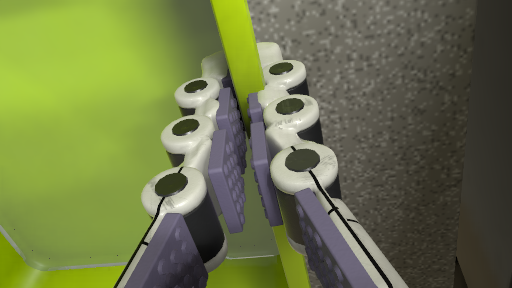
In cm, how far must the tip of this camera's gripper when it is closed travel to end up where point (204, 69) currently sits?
1.7

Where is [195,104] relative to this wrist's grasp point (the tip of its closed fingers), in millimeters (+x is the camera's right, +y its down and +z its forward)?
(-15, 5, -19)

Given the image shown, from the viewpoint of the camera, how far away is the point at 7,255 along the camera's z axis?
0.298m

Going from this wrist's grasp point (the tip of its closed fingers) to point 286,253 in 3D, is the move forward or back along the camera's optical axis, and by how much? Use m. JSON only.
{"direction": "forward", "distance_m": 0.018}

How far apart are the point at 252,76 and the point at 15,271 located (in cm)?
27.3

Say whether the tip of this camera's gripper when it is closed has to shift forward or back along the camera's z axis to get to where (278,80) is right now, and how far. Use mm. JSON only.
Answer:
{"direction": "back", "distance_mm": 22}

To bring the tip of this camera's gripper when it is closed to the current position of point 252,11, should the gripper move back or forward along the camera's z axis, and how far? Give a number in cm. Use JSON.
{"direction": "forward", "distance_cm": 15.7}

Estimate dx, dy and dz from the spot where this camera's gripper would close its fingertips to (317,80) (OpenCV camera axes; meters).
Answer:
(0.052, -0.033, 0.186)

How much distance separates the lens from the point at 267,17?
307 millimetres

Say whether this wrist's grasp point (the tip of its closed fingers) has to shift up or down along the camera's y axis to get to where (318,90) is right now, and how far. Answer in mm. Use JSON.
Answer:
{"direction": "up", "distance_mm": 26}

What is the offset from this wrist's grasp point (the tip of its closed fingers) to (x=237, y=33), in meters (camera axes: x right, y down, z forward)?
(-0.002, -0.013, -0.034)

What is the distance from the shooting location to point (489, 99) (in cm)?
41.9

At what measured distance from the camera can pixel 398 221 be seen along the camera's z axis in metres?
0.421

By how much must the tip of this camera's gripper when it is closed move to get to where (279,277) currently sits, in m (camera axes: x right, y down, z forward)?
(0.018, 0.102, 0.119)

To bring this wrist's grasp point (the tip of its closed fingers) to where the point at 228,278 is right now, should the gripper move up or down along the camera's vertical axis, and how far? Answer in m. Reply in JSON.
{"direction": "down", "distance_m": 0.105}

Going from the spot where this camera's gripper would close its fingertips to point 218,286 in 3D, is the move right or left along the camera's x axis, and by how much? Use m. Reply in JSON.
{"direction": "left", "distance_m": 0.021}

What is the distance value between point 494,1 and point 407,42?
0.431 feet

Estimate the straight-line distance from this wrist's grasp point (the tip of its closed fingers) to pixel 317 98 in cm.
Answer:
20.4

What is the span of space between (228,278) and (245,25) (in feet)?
0.668

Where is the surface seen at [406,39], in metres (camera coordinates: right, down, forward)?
(0.110, -0.076, 0.309)
